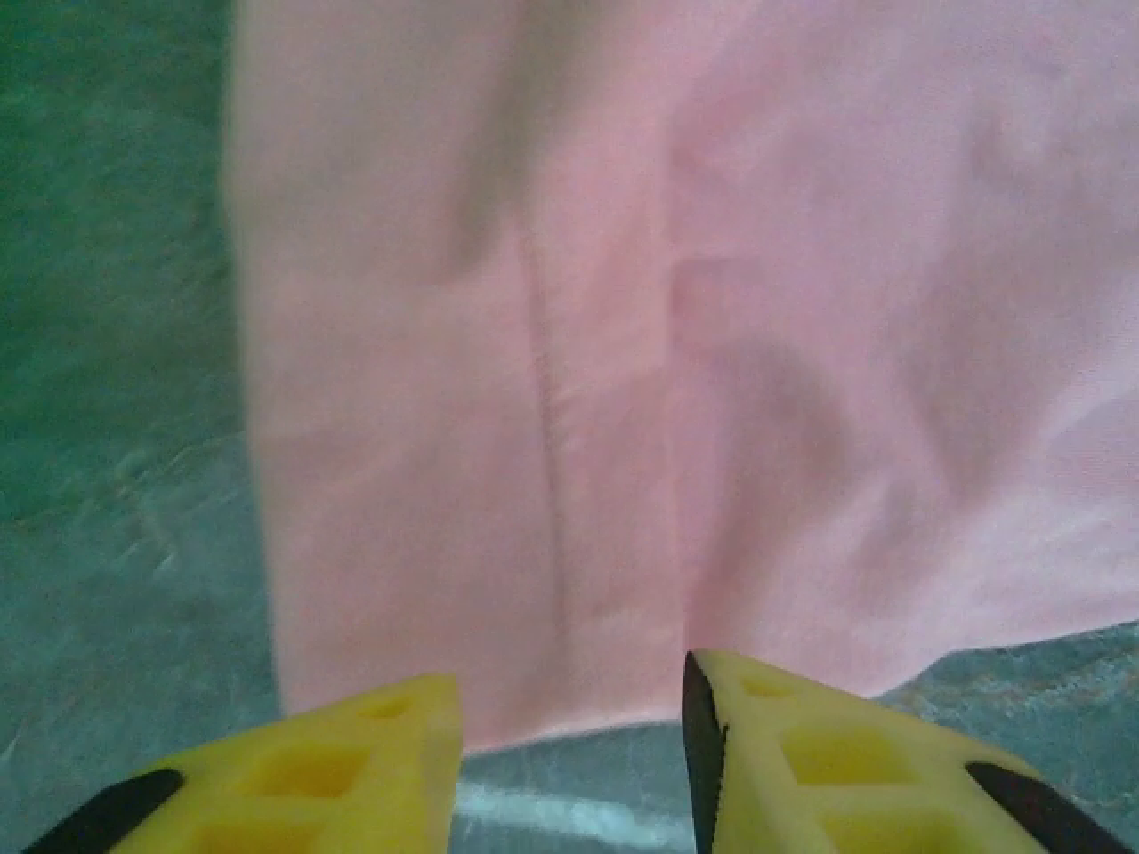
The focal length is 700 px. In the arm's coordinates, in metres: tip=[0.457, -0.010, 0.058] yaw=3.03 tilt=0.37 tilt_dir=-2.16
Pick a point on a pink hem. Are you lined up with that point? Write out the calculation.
Pink hem: at (588, 534)
Going straight down, the gripper lands at: (533, 582)
Gap right in the image ≈ 0.011 m
Gap up in the image ≈ 0.009 m
Image right, in the arm's axes = (cos(yaw), sin(yaw)) = (cos(3.03), sin(3.03)) = (-0.994, 0.111)
Image up, in the arm's axes = (-sin(yaw), cos(yaw)) = (-0.111, -0.994)
Move = gap right × image right + gap up × image up = 0.011 × (-0.994, 0.111) + 0.009 × (-0.111, -0.994) = (-0.012, -0.008) m
Target = tip + move = (0.457, -0.010) + (-0.012, -0.008) = (0.445, -0.018) m
Length of the move = √((-0.012)² + (-0.008)²) = 0.014 m
Lined up (within 0.02 m)? 0.014 < 0.02, so yes
